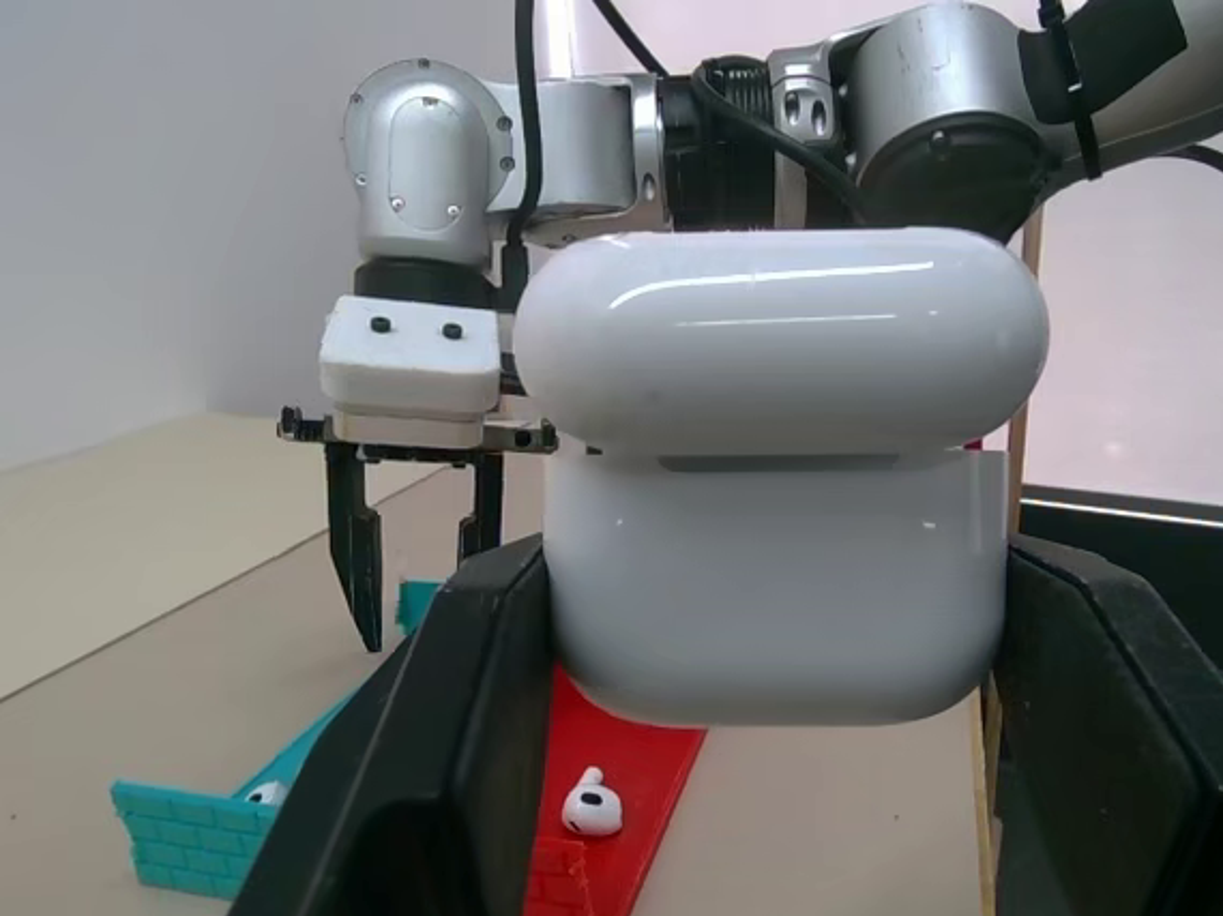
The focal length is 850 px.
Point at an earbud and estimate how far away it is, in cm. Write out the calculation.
Position in the image: (593, 814)
Edges: (565, 801), (619, 801)
Apparent size = 619 - 565 = 54 px
Real size: about 1.5 cm
Depth = focal length * real size / apparent size = 850 * 1.5 / 54 = 23.6 cm
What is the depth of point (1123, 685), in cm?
6.6
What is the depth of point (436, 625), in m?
0.07
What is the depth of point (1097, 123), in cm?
27.4
